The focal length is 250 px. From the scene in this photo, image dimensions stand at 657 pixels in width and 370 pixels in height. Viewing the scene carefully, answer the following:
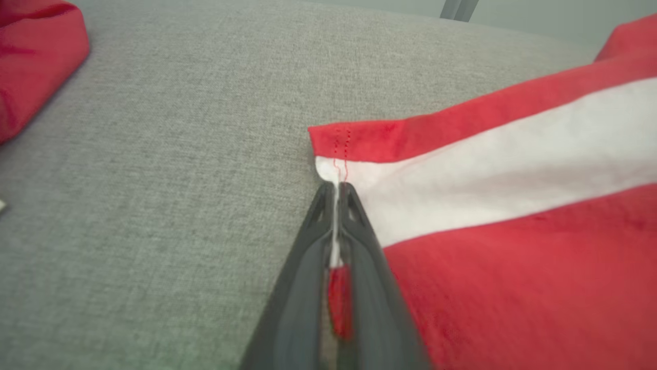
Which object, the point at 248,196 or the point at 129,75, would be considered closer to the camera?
the point at 248,196

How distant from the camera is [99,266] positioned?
0.073 metres

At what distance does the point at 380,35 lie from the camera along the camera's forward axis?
170mm

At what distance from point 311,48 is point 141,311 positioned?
147mm

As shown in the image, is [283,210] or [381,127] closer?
[283,210]

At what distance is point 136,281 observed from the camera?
0.236 feet

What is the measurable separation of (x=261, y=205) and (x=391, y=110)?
0.255ft

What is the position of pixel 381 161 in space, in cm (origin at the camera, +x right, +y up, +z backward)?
(2.2, 0.7, -10.9)

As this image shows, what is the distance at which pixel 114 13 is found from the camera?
0.516 ft

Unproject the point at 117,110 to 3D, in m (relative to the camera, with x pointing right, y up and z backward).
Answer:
(-0.094, 0.030, -0.108)

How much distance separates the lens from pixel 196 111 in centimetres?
11.2

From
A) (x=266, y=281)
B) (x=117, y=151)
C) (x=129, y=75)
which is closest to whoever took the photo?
(x=266, y=281)

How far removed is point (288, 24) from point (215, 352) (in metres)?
0.179

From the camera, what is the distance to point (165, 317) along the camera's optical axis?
0.068 meters

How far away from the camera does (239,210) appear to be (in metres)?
0.087

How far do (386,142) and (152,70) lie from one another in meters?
0.123

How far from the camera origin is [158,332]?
6.6 cm

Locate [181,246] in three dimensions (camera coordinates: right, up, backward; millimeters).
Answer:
(-46, -21, -79)

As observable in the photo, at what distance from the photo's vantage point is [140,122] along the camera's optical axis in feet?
0.346

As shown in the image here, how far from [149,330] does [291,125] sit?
0.085 m

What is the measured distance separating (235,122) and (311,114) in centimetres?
3.4

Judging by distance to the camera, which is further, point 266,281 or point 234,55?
point 234,55

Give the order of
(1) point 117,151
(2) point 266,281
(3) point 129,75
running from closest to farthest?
(2) point 266,281 → (1) point 117,151 → (3) point 129,75
